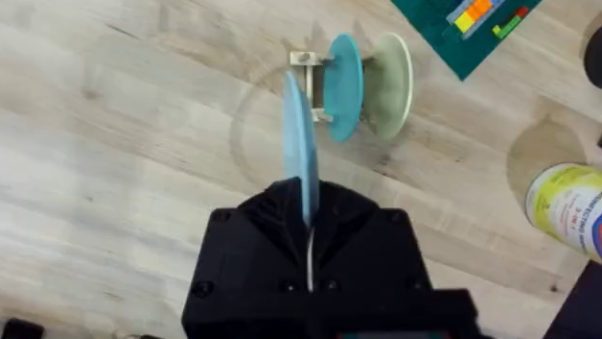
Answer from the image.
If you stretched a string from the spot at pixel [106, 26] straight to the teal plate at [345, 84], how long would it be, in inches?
The teal plate at [345, 84] lies at a distance from the spot at pixel [106, 26] of about 11.2 inches.

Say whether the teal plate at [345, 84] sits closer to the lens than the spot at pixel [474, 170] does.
Yes

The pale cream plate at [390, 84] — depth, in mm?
The pale cream plate at [390, 84] appears at a camera distance of 375 millimeters.

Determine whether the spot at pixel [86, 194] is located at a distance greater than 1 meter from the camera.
No

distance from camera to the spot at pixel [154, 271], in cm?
From the viewpoint of this photo, the spot at pixel [154, 271] is 48.1 centimeters away.

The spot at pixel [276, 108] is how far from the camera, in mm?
Measured from the camera, the spot at pixel [276, 108] is 442 millimeters away.

